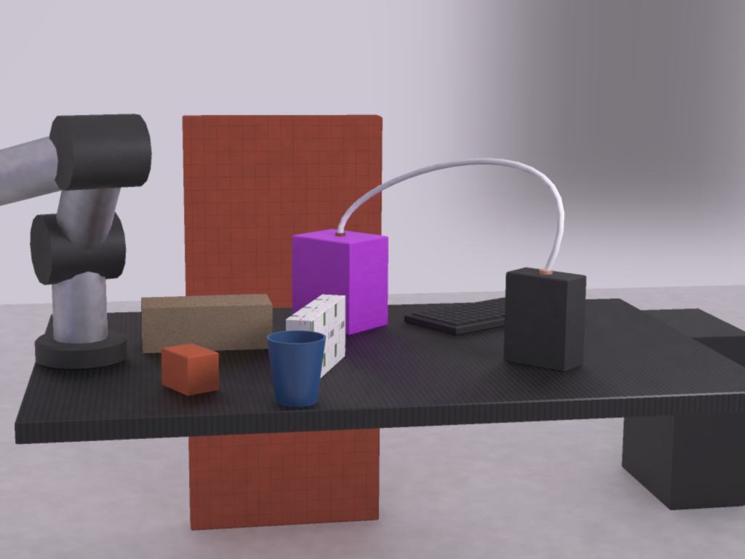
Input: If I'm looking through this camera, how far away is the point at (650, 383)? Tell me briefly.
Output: 1.86 meters from the camera.
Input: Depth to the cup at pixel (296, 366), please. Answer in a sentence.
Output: Its depth is about 1.70 meters.
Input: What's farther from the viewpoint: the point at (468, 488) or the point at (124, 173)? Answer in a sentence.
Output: The point at (468, 488) is more distant.
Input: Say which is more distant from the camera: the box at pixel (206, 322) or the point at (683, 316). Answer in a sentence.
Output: It's the point at (683, 316).
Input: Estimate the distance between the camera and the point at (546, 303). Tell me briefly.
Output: 1.91 meters, roughly.
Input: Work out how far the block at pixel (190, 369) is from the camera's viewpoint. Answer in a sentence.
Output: It's 1.76 meters away.
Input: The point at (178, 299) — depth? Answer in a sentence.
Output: It's about 2.06 meters away.
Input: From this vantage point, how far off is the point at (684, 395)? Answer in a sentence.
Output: It's 1.80 meters away.
